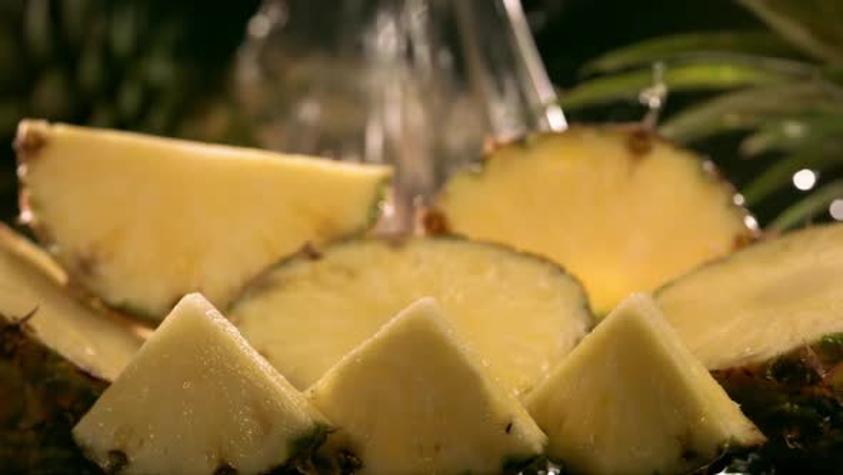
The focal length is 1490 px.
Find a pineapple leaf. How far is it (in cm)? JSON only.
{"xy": [687, 77], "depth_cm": 65.8}
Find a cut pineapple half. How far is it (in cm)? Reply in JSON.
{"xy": [179, 209], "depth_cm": 46.1}
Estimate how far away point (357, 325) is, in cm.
41.6
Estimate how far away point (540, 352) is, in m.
0.406
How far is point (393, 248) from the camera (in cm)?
43.8
